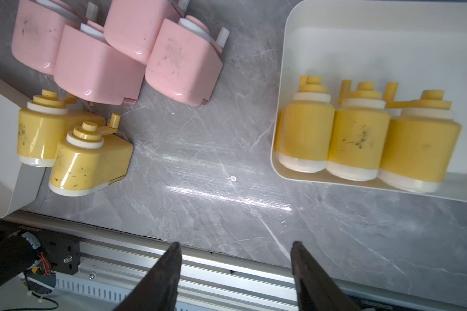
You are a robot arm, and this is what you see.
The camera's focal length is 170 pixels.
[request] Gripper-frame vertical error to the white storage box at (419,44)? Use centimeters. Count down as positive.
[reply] -10
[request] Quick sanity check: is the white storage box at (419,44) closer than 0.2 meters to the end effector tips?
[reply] nope
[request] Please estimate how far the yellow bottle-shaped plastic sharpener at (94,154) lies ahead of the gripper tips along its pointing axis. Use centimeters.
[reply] 12
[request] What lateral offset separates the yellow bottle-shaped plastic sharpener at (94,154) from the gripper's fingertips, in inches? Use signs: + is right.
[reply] -7
